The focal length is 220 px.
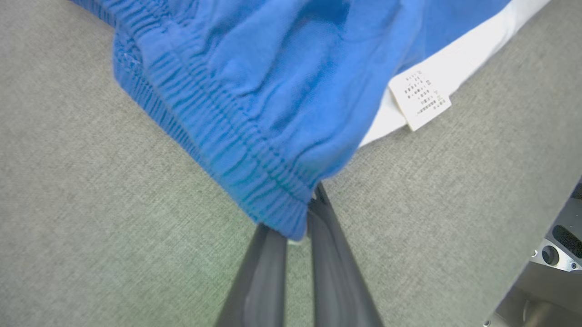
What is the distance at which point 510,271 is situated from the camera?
0.10 meters

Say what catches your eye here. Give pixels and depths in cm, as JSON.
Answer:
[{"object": "gathered waistband", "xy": [218, 136], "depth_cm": 8.5}, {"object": "white tag", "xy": [421, 97], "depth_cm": 10.5}]

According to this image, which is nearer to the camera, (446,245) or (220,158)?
(220,158)

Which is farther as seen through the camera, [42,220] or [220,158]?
[42,220]

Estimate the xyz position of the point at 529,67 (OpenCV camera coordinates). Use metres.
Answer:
(0.131, -0.047, 0.113)

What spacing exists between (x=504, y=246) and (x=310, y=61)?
13.2 cm

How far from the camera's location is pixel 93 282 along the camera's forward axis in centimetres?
10.1

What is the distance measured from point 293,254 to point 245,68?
0.280 feet

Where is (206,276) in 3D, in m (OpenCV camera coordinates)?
(-0.037, 0.056, 0.100)

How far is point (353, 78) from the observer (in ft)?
0.33

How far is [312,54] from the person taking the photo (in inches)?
4.00

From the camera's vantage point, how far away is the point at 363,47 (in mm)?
103

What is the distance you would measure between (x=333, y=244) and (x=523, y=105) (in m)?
0.13

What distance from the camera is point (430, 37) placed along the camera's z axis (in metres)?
0.11

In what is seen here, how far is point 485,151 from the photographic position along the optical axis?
108 mm

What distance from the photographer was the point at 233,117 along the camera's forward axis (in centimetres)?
8.7

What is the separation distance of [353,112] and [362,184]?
35mm

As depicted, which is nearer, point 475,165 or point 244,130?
point 244,130
